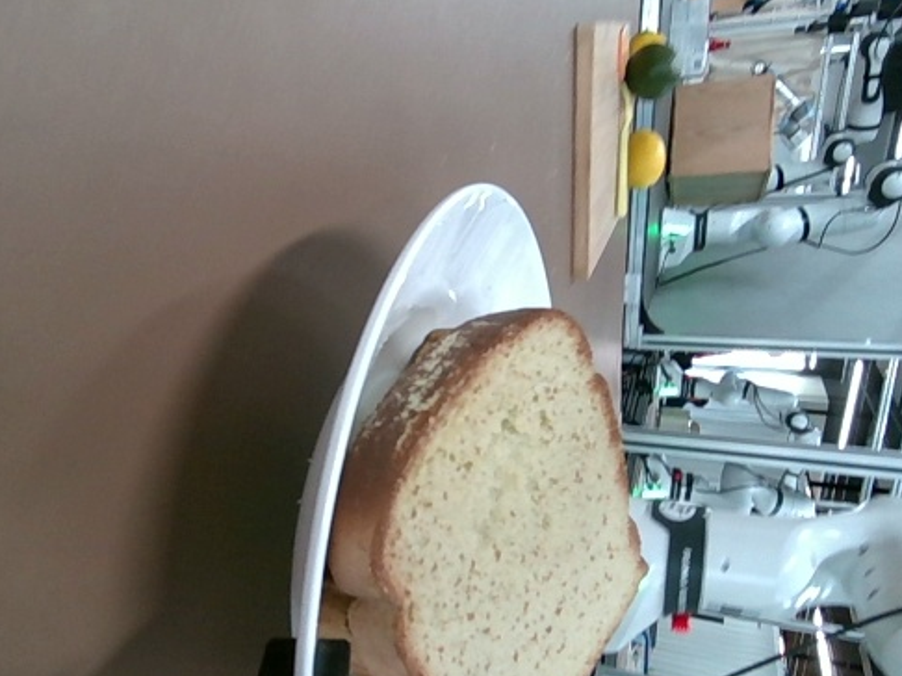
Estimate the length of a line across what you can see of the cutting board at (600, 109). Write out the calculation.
Real size ≈ 24.7 cm
Edge pixels: (597, 265), (602, 23)
Apparent size = √((602 − 597)² + (265 − 23)²) = 242 px
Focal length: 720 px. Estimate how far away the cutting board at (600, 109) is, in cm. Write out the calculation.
Depth = focal length × real size ÷ apparent size = 720 × 24.7 ÷ 242 = 73.5 cm
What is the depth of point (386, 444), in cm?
18.0
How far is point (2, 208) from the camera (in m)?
0.131
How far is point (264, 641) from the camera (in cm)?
22.6
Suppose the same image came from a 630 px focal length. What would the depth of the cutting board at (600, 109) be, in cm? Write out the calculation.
Depth = focal length × real size ÷ apparent size = 630 × 24.7 ÷ 242 = 64.3 cm
